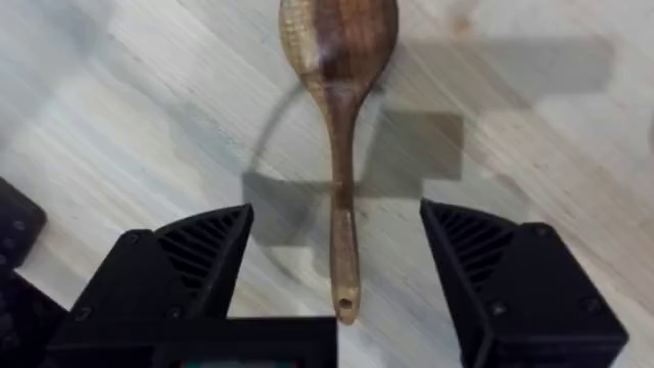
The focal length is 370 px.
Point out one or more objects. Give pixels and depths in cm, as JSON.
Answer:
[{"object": "spoon handle", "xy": [342, 225], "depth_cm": 24.0}, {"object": "oval bowl", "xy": [337, 37], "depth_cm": 20.6}]

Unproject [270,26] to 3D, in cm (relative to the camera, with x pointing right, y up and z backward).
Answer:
(-3.7, 9.2, -22.6)

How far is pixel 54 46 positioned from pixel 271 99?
6.02 inches

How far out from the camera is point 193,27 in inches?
9.17

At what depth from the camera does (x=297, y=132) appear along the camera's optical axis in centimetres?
24.2

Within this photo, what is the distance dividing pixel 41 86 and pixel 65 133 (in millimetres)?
35

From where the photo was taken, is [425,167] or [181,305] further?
[425,167]

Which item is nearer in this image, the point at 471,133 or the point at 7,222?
the point at 471,133

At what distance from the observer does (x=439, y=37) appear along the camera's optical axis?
0.214m

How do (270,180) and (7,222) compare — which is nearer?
(270,180)

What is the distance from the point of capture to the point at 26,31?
9.86 inches

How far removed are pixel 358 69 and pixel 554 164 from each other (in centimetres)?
13.1

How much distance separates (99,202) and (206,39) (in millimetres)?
150

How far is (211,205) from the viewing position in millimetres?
267

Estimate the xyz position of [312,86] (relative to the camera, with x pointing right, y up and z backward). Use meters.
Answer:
(-0.011, 0.053, -0.216)

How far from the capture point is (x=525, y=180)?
229 millimetres

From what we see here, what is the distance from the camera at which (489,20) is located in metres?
0.208

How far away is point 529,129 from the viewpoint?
8.69 inches
